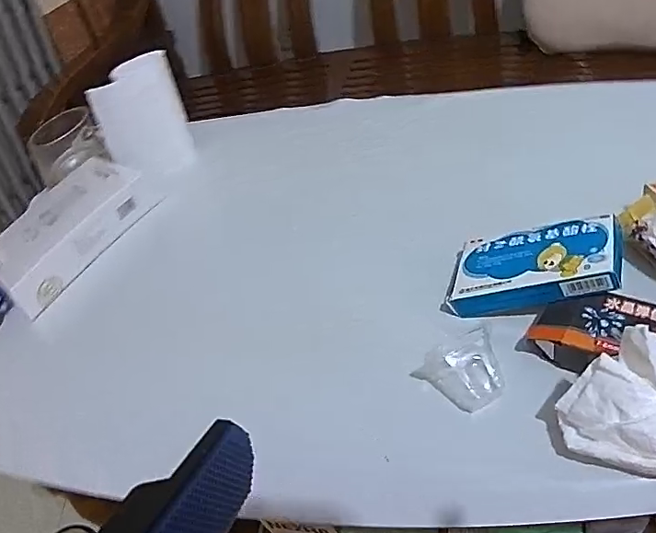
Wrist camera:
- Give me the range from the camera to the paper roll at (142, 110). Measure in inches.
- I'd estimate 22.4 in.
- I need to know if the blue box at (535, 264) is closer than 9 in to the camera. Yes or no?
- no
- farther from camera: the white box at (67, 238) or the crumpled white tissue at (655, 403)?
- My answer is the white box.
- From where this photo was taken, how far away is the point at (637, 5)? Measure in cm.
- Roughly 101.2 cm from the viewpoint.
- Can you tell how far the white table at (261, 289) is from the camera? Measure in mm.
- I'd say 444 mm.
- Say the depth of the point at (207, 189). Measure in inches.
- 22.8 in.
